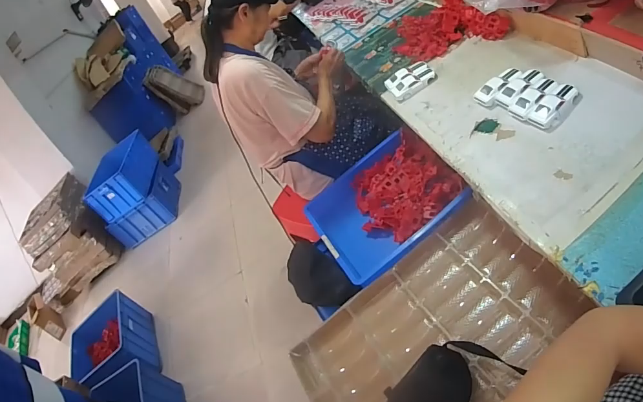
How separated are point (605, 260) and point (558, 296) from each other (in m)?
0.27

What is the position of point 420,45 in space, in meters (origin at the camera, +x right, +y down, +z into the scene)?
(0.292, -0.465, 1.108)

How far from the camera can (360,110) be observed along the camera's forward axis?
1.30 meters

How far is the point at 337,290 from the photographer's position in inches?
40.50

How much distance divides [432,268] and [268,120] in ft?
1.92

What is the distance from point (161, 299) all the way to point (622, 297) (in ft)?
7.59

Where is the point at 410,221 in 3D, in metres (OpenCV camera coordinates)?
(0.233, 0.058, 1.047)

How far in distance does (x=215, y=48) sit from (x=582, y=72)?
38.06 inches

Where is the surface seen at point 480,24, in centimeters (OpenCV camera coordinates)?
(43.5, -48.4, 96.6)

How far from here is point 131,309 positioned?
2.07 m

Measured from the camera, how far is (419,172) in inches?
43.15

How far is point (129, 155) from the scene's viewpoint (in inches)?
98.37

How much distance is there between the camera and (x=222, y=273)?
217.8cm

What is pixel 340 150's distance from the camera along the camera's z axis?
4.081 ft

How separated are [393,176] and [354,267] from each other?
29.0 centimetres

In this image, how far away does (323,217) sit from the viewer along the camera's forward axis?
1203 millimetres

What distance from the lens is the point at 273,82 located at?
40.90 inches

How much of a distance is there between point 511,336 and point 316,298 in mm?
526
